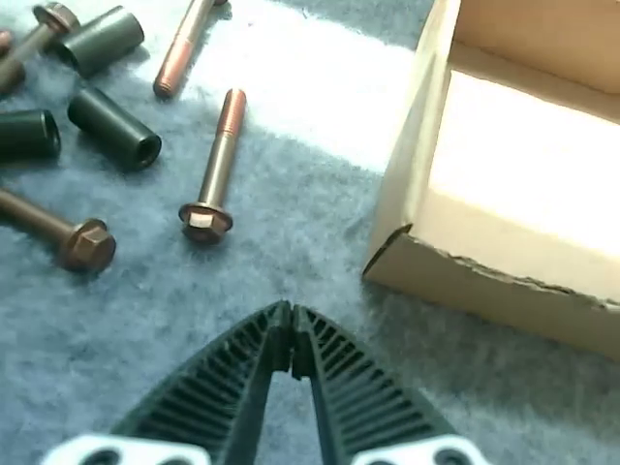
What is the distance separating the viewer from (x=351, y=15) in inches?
9.19

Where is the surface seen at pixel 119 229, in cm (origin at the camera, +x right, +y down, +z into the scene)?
(-7.6, -0.2, 16.6)

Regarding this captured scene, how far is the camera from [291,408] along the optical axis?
0.152 metres

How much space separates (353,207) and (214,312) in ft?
0.235

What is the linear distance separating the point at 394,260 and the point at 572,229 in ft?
0.344

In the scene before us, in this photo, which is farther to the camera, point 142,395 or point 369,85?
point 369,85

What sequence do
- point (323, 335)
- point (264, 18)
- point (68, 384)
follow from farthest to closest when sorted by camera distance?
point (264, 18), point (68, 384), point (323, 335)

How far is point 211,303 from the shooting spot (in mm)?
161

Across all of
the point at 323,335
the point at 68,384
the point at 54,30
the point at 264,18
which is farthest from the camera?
the point at 264,18

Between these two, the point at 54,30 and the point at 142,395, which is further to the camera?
the point at 54,30

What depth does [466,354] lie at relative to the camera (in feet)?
0.560

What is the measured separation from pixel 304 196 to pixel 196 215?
0.047 m

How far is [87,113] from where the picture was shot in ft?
0.557

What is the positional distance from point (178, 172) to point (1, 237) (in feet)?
0.218

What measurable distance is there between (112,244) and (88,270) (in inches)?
0.47

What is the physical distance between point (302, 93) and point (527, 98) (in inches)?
4.65

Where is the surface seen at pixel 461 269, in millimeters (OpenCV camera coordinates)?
(44, 11, 136)

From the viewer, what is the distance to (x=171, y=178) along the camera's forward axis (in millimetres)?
178

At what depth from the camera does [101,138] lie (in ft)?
0.563

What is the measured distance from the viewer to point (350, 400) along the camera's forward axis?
9.0 centimetres

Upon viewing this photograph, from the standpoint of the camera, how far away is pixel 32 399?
139 millimetres

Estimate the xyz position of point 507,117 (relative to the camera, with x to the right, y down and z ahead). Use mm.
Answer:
(94, -58, 221)

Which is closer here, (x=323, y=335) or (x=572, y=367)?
(x=323, y=335)
